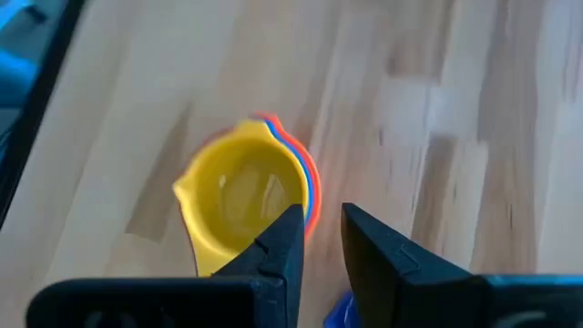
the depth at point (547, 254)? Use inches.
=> 8.2
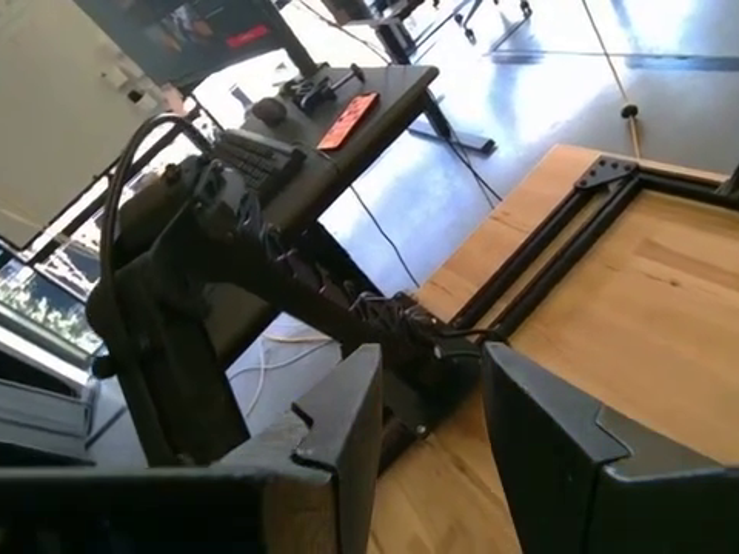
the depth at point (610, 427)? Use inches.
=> 2.6
